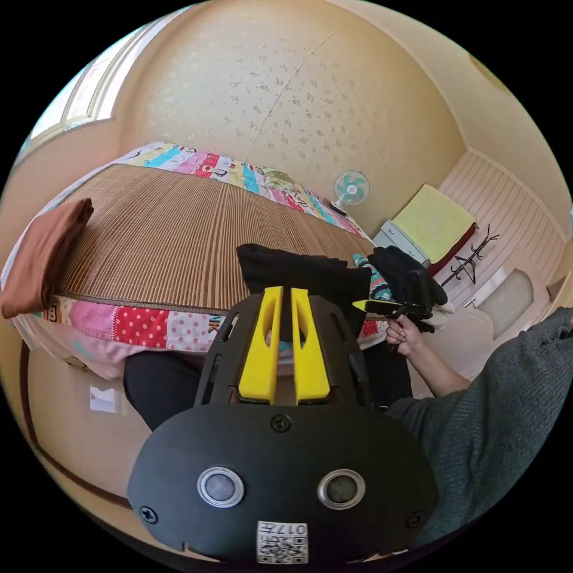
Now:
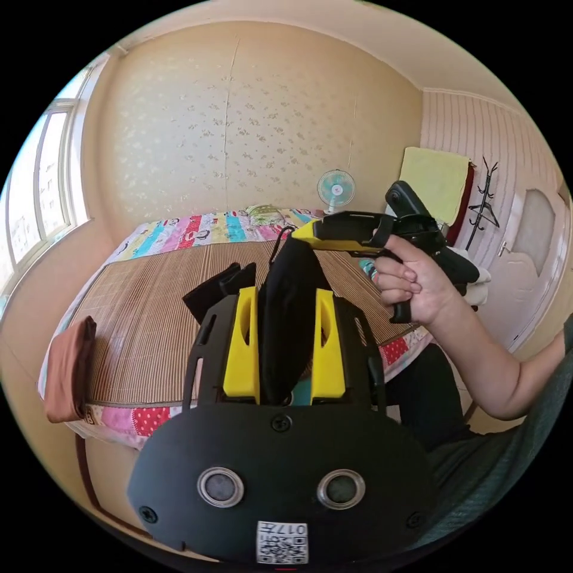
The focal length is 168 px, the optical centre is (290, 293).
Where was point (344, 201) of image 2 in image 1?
[352, 201]
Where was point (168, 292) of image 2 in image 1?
[180, 206]
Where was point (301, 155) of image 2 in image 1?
[334, 145]
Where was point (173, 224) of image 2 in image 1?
[190, 152]
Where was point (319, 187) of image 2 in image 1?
[337, 180]
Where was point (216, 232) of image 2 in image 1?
[233, 176]
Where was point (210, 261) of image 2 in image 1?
[226, 197]
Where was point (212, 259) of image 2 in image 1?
[229, 197]
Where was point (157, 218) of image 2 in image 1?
[175, 141]
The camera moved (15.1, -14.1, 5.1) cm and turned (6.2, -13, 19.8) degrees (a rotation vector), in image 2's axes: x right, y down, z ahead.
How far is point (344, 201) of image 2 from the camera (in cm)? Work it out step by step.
Same point in image 1: (352, 201)
Lens distortion: too large to triangulate
Estimated depth ~ 169.3 cm
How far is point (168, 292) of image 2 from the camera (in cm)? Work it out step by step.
Same point in image 1: (180, 206)
Lens distortion: too large to triangulate
Estimated depth ~ 65.1 cm
